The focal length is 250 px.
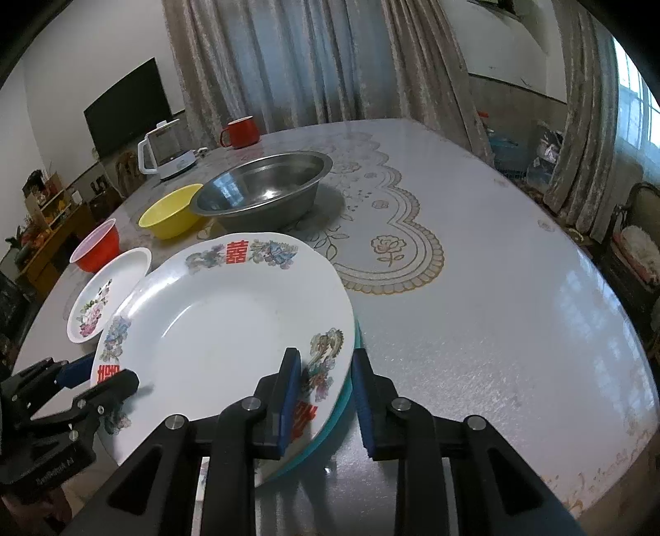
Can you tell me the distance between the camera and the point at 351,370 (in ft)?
0.347

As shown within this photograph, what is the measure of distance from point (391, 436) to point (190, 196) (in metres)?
0.418

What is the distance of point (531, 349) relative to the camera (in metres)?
0.134

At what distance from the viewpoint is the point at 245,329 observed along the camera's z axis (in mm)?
167

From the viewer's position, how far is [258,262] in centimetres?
18.8

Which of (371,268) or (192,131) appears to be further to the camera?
(192,131)

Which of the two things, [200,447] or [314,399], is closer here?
[200,447]

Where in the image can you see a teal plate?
[350, 396]

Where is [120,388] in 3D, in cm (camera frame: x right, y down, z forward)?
(-13.2, 6.5, 11.4)

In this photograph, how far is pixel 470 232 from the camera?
22.8 cm

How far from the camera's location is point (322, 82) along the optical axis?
1329mm

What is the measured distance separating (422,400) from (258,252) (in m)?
0.157

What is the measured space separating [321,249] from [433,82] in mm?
1681

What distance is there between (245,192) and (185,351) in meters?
0.238

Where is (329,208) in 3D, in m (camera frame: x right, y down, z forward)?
(0.006, -0.094, 0.292)

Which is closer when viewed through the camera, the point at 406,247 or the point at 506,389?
the point at 506,389

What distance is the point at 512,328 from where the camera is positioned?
14.8cm

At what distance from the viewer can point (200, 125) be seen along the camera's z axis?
4.868ft
